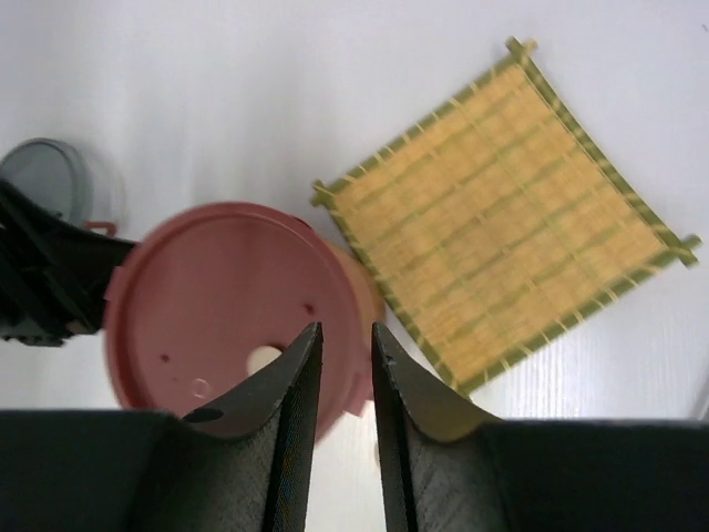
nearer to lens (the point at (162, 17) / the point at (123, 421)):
the point at (123, 421)
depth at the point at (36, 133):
46 centimeters
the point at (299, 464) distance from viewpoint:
9 centimeters
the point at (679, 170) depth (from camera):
35 centimeters
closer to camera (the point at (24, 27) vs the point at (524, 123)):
the point at (524, 123)
